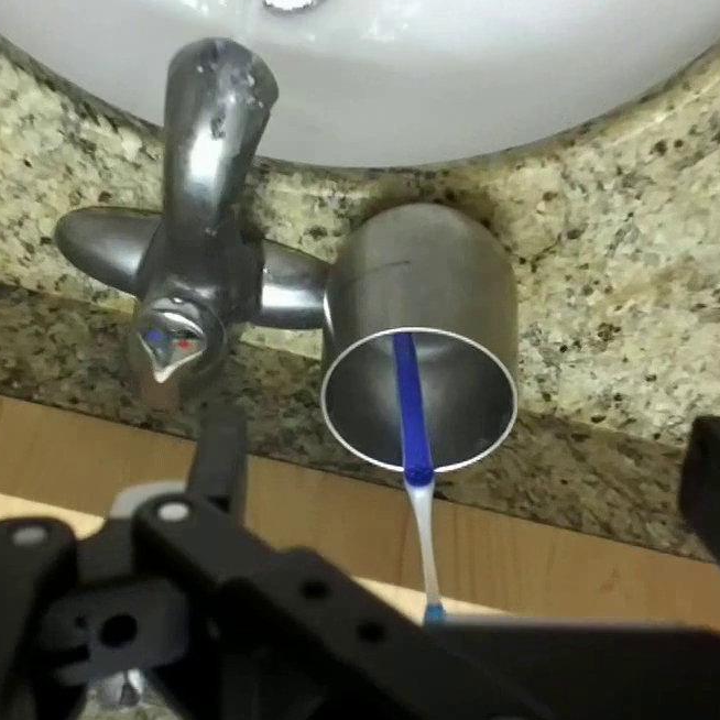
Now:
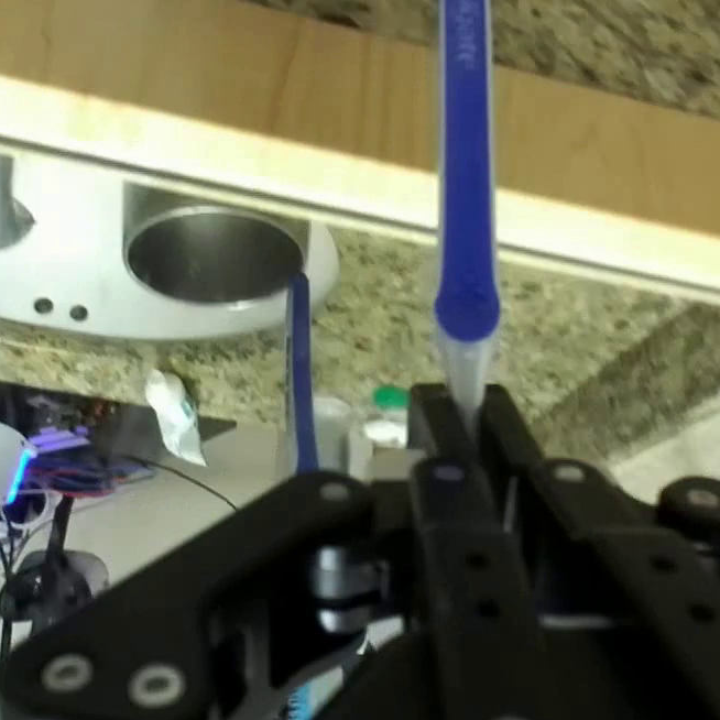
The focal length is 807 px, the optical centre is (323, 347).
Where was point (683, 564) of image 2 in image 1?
on the gripper
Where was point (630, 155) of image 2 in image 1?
[642, 591]
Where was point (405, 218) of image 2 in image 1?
hidden
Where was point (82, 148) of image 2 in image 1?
hidden
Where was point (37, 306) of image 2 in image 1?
hidden
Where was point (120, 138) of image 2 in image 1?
hidden
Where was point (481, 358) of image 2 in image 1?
moved
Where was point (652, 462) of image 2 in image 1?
out of view
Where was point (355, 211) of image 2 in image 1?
hidden
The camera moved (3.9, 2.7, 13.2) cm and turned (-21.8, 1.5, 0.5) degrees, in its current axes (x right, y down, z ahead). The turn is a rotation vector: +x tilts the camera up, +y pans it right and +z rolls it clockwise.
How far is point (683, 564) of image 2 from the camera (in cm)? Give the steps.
Same point in image 1: it moves with the camera, so can't triangulate
Estimated depth ≈ 9.8 cm
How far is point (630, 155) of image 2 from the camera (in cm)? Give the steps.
Same point in image 1: (642, 591)
Lens distortion: small
Without the rotation = (642, 591) rotated by (21.8, -1.5, -0.5) degrees = (607, 273)
Shift in y = 273 - 155 = 118 px
Pixels from centre = 273 - 347 = -74 px
Depth = (focal length × move down - pixels from centre × move ahead) / shift = (807 × 2.7 - (-74) × 13.2) / 118 = (2178.9 - (-976.8)) / 118 = 3155.7 / 118 = 26.7 cm
